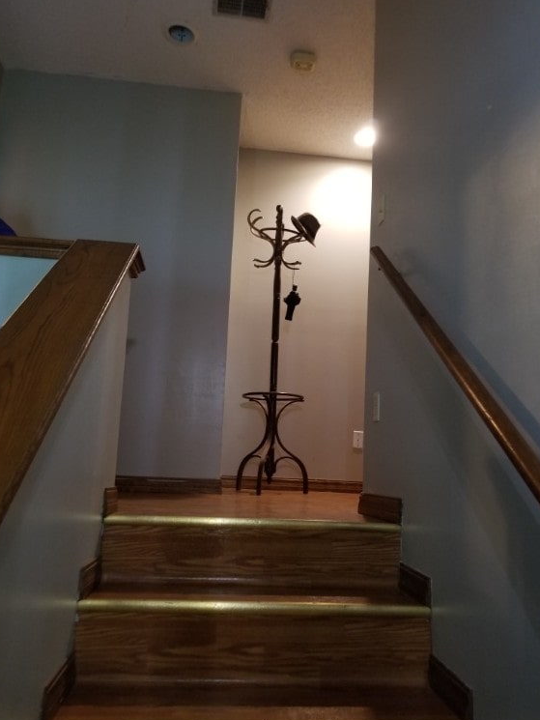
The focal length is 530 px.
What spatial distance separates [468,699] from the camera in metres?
1.27

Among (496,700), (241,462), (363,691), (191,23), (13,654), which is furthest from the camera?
(241,462)

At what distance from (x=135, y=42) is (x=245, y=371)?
6.43 ft

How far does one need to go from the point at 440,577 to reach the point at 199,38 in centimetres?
272

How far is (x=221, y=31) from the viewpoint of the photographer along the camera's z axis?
2.69 metres

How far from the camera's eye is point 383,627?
4.93ft

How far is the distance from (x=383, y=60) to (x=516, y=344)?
1.67m

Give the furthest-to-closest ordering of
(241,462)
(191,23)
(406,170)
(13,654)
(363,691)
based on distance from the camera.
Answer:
1. (241,462)
2. (191,23)
3. (406,170)
4. (363,691)
5. (13,654)

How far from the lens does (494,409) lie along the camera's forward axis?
1.18 m

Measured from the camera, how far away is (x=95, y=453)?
158 cm

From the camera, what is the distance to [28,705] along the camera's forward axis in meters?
1.07

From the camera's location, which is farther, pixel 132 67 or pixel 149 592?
pixel 132 67

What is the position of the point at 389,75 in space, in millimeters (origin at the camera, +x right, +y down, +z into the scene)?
(501, -1188, 2223)

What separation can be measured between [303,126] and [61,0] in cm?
150

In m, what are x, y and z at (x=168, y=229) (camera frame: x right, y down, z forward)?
(-0.58, -0.75, 3.03)

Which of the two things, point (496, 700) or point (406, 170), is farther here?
point (406, 170)

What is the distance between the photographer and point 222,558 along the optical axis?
1.72 meters

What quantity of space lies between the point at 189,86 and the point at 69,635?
115 inches

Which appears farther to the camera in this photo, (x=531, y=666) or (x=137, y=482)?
(x=137, y=482)

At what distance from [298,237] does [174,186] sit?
77 centimetres

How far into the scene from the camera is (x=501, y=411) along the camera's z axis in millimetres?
1174

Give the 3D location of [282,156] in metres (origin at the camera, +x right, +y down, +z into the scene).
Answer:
(0.09, -1.43, 3.71)

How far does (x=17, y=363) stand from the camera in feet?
3.47
